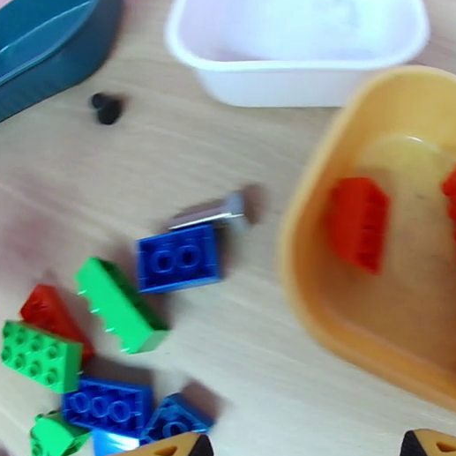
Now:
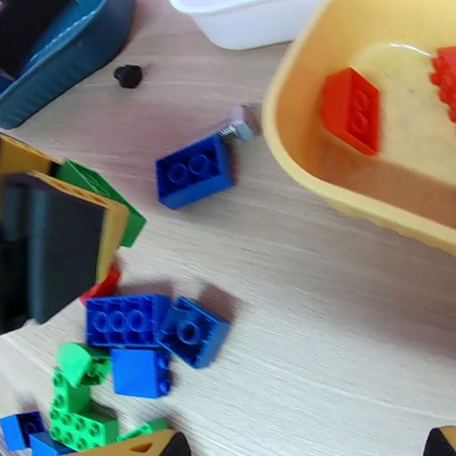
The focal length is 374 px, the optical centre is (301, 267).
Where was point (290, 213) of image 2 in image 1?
[280, 319]
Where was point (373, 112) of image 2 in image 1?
[380, 225]
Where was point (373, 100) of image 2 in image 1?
[382, 211]
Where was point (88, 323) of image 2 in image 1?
[65, 399]
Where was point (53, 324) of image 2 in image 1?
[21, 380]
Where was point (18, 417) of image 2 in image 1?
out of view
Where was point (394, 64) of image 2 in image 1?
[406, 161]
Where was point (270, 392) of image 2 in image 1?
out of view
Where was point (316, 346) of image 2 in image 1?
[296, 447]
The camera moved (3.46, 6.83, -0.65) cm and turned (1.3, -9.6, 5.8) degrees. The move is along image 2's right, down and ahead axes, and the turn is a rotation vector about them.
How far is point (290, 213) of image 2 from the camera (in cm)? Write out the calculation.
In image 1: (280, 319)
Lens distortion: small
With the camera's turn undone = (280, 319) rotated by (-1.3, 9.6, -5.8) degrees = (349, 327)
Shift in y = 327 - 213 = 114 px
Pixels from centre = 327 - 267 = 60 px
Depth = (focal length × move down - pixels from centre × move ahead) / shift = (374 × 6.83 - 60 × (-0.65)) / 114 = (2554.42 - (-39)) / 114 = 2593.42 / 114 = 22.7 cm
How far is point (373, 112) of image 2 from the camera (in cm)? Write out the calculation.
In image 1: (380, 225)
Lens distortion: too large to triangulate
Estimated depth ≈ 21.0 cm
